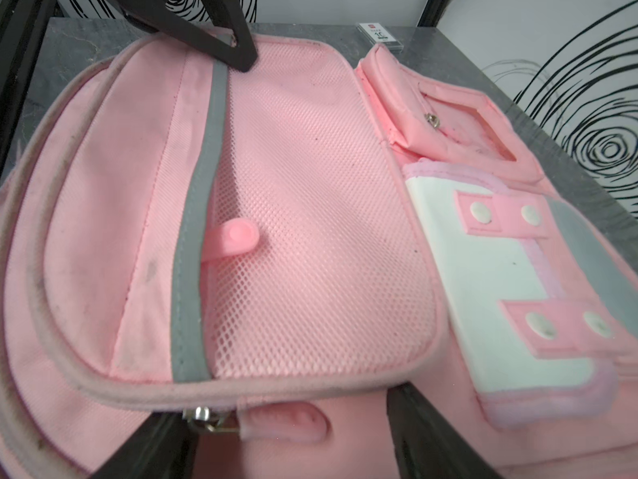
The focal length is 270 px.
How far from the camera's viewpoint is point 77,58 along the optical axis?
1.062 feet

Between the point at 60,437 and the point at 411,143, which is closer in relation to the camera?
the point at 60,437

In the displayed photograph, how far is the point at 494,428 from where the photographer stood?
115 mm

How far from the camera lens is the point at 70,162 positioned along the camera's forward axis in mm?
102

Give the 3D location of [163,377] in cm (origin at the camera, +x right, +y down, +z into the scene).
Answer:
(-4.5, 3.7, 7.5)

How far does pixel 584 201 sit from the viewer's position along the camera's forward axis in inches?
15.52

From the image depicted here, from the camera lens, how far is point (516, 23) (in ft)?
1.733

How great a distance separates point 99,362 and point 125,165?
0.078 m

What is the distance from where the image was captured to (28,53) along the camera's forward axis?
0.308 meters

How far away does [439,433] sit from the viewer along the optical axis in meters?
0.069

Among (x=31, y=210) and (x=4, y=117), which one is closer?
(x=31, y=210)

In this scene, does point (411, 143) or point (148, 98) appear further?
point (411, 143)

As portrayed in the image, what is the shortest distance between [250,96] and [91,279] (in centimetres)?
13.4

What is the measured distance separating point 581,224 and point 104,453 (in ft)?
0.957

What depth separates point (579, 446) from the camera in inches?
4.84

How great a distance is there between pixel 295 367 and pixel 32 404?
0.088 m

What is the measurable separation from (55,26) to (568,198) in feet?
2.428

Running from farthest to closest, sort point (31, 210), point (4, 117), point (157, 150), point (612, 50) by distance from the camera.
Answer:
point (612, 50)
point (4, 117)
point (157, 150)
point (31, 210)

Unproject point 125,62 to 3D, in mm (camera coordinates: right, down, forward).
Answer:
(-112, -96, 145)

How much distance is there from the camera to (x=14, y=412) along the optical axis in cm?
7.7

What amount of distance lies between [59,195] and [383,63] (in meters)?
0.236

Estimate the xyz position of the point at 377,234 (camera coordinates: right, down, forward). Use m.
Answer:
(0.025, -0.002, 0.126)

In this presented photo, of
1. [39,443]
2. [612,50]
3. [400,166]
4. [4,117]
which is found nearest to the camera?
[39,443]
